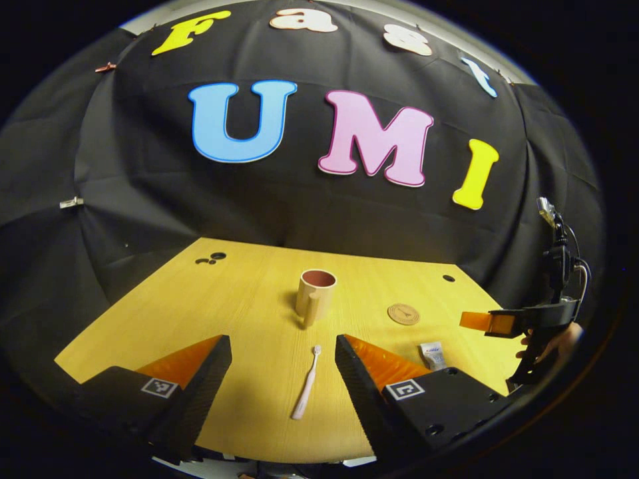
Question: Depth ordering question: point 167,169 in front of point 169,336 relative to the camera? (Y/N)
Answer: N

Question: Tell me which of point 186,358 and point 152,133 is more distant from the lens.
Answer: I think point 152,133.

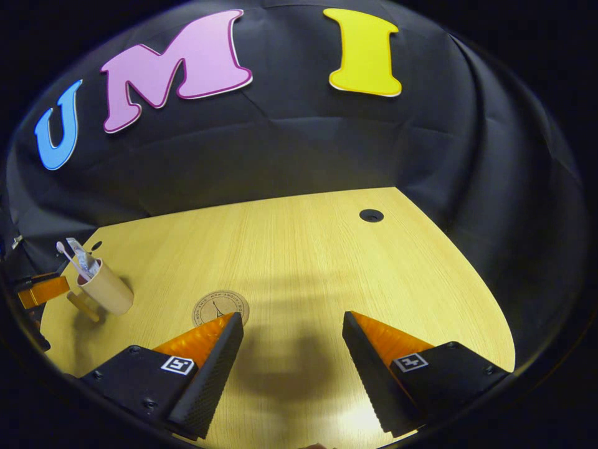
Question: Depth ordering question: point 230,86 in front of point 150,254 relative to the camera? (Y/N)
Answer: Y

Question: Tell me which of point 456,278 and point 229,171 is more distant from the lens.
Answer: I think point 229,171.

